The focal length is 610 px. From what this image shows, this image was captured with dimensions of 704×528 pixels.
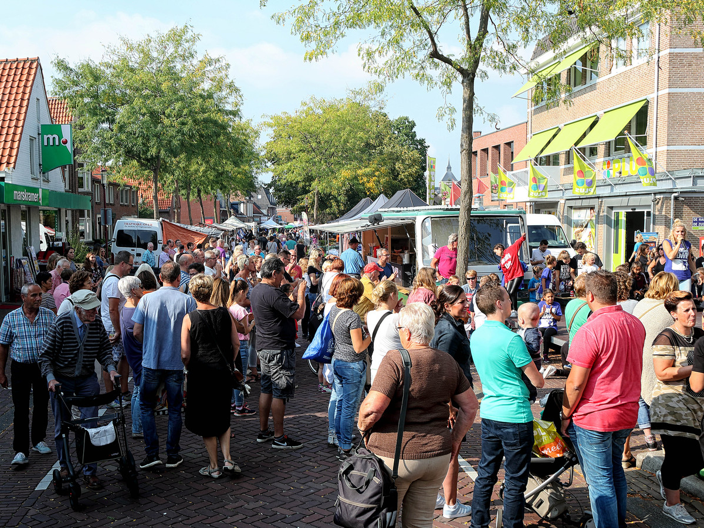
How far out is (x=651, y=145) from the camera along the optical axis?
22683 mm

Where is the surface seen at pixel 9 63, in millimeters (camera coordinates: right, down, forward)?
(-11890, -6960, 21314)

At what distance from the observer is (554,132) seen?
30616 millimetres

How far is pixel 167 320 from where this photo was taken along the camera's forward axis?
587cm

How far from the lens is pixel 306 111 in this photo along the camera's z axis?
42769mm

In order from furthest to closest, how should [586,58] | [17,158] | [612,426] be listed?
[586,58] → [17,158] → [612,426]

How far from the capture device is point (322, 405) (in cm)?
812

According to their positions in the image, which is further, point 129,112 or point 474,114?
point 129,112

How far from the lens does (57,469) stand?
5549mm

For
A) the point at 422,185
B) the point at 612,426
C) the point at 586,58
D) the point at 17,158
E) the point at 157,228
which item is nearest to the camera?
the point at 612,426

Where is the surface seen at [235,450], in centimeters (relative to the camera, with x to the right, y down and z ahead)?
(-122, 195, 642)

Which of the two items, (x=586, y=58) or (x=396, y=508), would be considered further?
(x=586, y=58)

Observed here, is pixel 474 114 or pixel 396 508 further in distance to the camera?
pixel 474 114

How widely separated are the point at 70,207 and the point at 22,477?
18.7 meters

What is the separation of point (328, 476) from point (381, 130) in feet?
148

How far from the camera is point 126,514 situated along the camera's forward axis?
4.97 m

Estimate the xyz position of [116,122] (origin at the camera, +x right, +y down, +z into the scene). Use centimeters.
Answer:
(-934, -559, 2434)

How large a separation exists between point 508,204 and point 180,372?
111 feet

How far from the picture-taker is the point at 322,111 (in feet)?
141

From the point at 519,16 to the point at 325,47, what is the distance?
12.9 feet

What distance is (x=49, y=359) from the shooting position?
5451mm

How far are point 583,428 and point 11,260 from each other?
19217 millimetres

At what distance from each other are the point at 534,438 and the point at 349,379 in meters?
2.08
